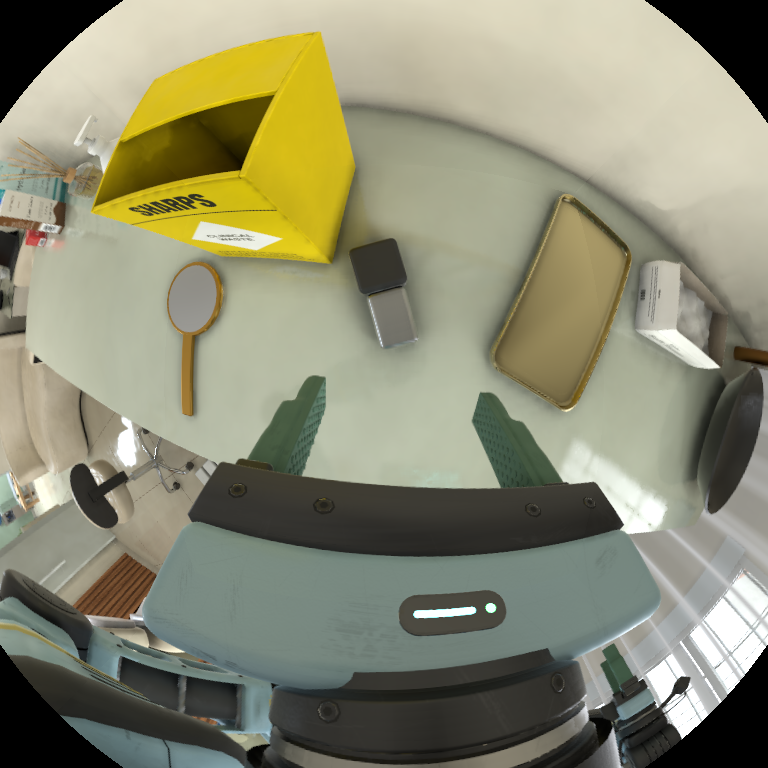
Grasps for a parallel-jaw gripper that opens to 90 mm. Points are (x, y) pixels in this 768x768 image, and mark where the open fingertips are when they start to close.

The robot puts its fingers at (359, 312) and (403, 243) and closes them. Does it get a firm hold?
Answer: Yes

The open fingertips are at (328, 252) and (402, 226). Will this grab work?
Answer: No

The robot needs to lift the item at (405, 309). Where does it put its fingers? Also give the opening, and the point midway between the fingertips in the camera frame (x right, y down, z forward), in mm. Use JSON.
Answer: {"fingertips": [[353, 305], [417, 289]], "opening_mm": 69, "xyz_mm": [2, -92, 285]}

